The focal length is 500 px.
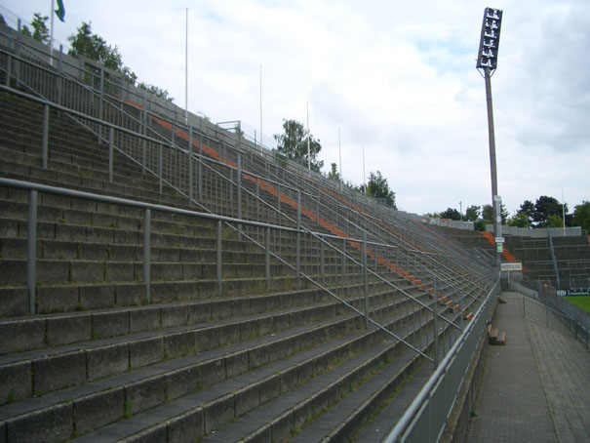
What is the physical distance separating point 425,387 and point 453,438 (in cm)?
244

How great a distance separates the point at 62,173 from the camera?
6410 millimetres

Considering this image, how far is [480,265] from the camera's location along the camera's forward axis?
3017cm

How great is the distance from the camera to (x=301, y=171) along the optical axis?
1048 inches

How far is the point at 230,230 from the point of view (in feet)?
23.5

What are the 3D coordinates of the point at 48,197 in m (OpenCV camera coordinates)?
(-2.08, -0.20, 4.23)

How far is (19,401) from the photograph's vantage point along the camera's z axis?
2.71 m

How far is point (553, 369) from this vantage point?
12.8 m

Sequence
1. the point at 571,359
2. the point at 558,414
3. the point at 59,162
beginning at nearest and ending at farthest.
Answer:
the point at 59,162 < the point at 558,414 < the point at 571,359

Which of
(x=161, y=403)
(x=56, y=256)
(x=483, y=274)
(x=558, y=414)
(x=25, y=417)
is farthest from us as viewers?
(x=483, y=274)

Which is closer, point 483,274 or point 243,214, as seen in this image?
point 243,214

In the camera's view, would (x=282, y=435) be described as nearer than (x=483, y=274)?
Yes

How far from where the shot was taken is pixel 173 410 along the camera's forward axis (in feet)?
10.6

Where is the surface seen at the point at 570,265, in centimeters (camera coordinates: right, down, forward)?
(2193, 354, 4006)

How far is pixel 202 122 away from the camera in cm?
2623

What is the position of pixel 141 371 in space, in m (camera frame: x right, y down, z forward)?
(-1.07, 1.05, 3.51)

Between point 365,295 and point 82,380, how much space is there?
5.14 metres

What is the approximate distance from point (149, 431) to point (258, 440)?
2.79ft

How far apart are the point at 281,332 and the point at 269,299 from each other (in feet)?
1.93

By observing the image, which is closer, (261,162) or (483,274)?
(261,162)

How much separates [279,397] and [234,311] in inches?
51.0

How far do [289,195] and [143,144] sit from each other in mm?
3945

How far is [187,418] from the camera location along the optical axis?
10.3 ft
